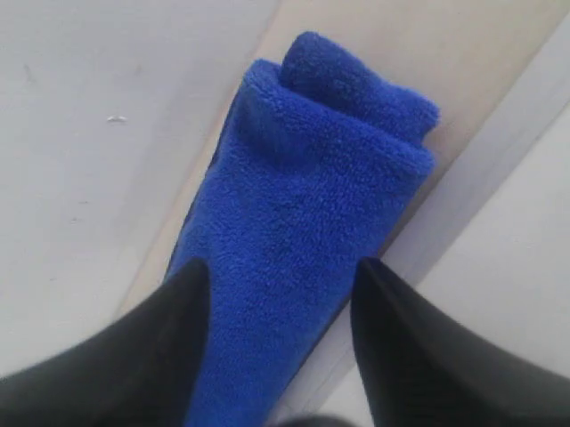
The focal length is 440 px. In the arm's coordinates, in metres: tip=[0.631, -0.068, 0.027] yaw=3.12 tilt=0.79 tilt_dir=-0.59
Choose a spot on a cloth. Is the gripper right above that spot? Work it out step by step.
Cloth: at (312, 178)
Where the gripper would land: (381, 285)
Offset right in the image ≈ -0.007 m
Offset up in the image ≈ 0.038 m
Image right, in the arm's axes = (cos(yaw), sin(yaw)) = (cos(3.12), sin(3.12)) = (-1.000, 0.022)
Image up, in the arm's axes = (-sin(yaw), cos(yaw)) = (-0.022, -1.000)
Move = offset right * image right + offset up * image up = -0.007 * (-1.000, 0.022) + 0.038 * (-0.022, -1.000) = (0.006, -0.038) m
Goal = tip + move = (0.631, -0.068) + (0.006, -0.038) = (0.637, -0.106) m
Distance to move = sqrt(0.006^2 + (-0.038)^2) = 0.038 m
Lined up (within 0.02 m)? 0.038 >= 0.02, so no
